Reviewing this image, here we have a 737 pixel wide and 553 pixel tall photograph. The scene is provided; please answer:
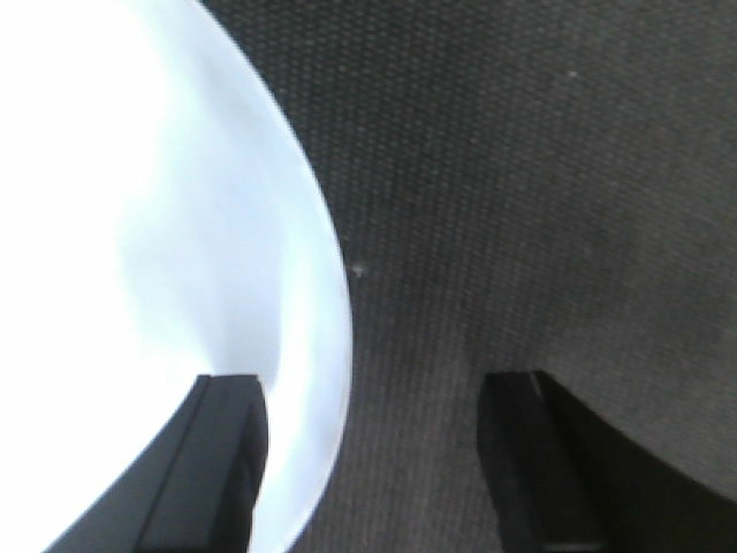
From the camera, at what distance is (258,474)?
10.4cm

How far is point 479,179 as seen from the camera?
0.399 ft

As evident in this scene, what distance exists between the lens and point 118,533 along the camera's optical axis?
0.242 feet

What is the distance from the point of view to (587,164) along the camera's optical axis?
0.396 feet

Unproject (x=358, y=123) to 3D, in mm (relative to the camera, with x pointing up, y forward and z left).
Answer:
(28, 119, 2)

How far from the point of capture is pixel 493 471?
103 mm

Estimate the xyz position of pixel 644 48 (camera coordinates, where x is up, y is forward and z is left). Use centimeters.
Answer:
(4.2, 11.4, -5.5)

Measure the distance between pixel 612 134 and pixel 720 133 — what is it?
0.074 feet

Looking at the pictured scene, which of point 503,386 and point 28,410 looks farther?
point 28,410

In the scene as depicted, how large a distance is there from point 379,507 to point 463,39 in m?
0.114

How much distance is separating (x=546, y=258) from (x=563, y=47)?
4.4cm

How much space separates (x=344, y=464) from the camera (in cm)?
14.3

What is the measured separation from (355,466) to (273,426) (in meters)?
0.029

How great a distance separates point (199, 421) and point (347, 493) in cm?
6.1

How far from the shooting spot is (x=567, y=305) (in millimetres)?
130

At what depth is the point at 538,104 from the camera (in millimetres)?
117

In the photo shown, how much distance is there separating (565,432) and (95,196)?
100 mm

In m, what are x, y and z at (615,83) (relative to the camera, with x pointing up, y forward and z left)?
(0.035, 0.116, -0.050)

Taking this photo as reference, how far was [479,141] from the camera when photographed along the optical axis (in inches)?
4.69
